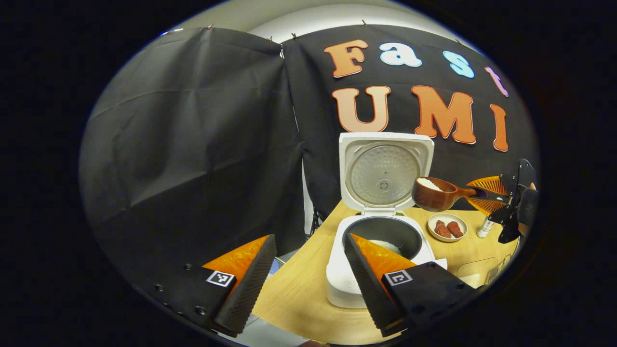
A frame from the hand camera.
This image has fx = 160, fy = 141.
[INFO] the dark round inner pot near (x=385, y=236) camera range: 0.41 metres
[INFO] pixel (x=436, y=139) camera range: 0.52 metres
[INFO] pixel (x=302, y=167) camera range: 1.13 metres
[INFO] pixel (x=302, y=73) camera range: 0.86 metres
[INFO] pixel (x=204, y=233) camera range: 0.50 metres
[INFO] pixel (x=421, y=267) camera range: 0.06 metres
